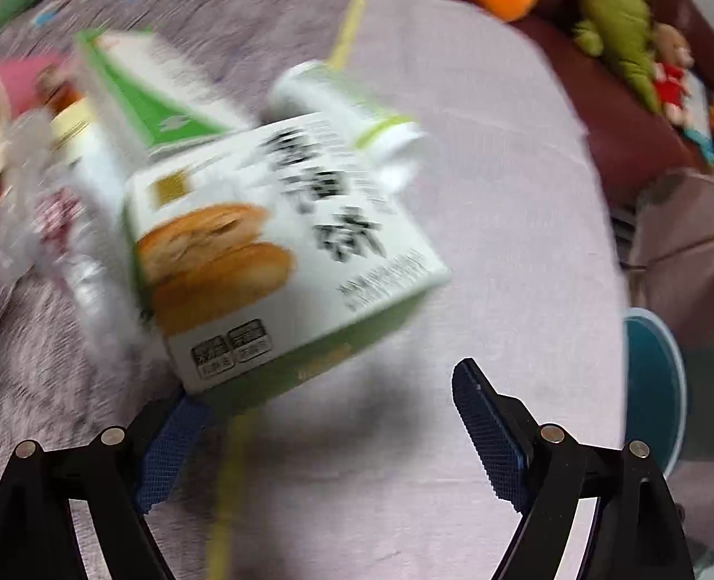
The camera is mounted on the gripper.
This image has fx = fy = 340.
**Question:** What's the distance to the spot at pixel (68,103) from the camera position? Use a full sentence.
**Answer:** The spot at pixel (68,103) is at a depth of 0.135 m.

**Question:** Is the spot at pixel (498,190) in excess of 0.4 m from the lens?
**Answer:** nope

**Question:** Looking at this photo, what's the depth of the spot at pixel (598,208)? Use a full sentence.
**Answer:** The distance from the camera to the spot at pixel (598,208) is 0.242 m.

